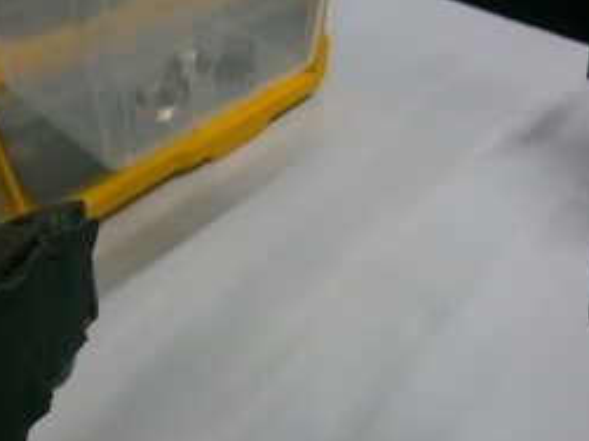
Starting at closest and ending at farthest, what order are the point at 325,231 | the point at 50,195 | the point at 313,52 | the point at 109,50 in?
the point at 109,50 < the point at 313,52 < the point at 50,195 < the point at 325,231

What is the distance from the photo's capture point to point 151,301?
0.277 m

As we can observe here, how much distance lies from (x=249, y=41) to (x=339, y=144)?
7.87 inches

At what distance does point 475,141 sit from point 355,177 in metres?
0.110

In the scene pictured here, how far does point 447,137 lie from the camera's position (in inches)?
15.68

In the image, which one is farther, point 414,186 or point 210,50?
point 414,186

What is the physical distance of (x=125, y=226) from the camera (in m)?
0.312

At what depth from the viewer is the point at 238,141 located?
0.367 m

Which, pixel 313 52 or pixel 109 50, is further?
pixel 313 52

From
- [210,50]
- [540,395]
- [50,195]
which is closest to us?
[210,50]

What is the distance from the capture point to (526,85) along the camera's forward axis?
0.461 meters

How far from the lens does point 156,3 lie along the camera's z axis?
146 mm

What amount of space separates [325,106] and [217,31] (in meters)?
0.251

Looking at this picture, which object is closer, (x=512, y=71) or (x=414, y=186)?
(x=414, y=186)

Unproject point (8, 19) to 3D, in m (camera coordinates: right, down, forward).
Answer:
(-0.094, -0.066, 0.164)

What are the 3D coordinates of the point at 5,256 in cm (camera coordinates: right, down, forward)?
(-4.0, 0.5, 7.0)

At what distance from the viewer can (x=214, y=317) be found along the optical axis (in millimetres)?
273

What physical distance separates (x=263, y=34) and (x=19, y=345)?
15.7cm

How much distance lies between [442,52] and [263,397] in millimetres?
387

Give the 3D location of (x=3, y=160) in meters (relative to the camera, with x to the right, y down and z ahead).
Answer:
(-0.139, -0.029, 0.242)

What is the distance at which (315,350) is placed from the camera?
26.4 cm

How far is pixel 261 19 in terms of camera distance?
0.188 metres

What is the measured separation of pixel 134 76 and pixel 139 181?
167 millimetres
